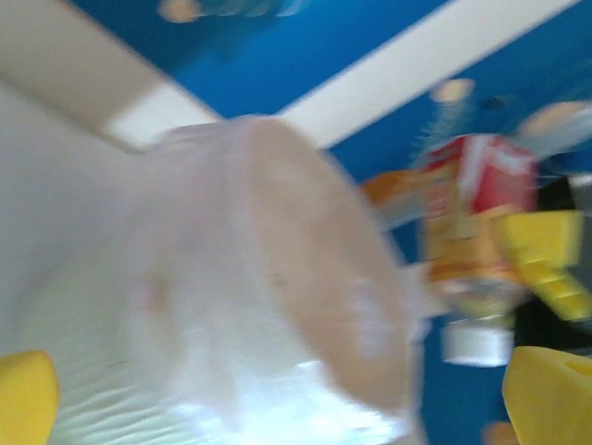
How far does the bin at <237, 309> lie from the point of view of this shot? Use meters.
0.245
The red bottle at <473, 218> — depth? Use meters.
0.256
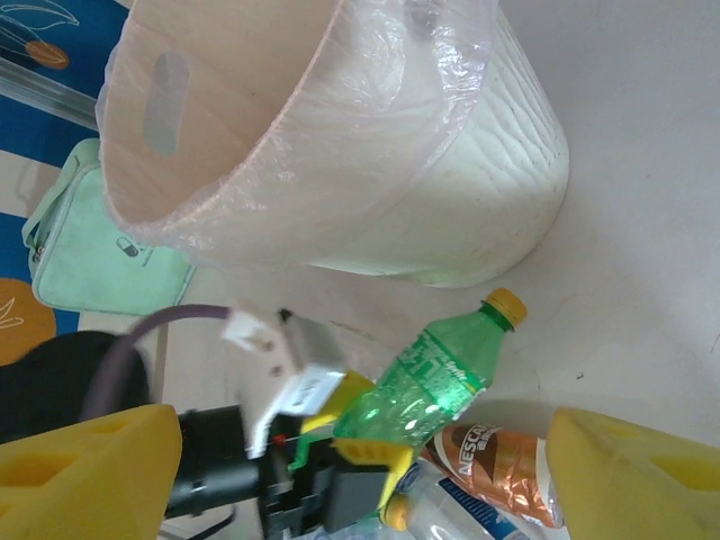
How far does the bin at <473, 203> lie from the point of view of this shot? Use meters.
0.289
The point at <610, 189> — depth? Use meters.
0.364
